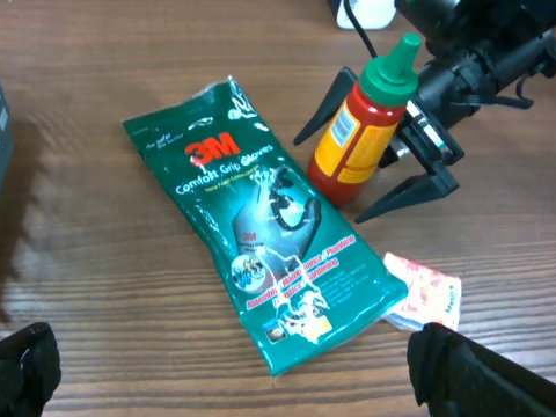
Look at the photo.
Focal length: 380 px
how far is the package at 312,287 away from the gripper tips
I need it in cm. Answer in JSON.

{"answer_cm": 23.3}

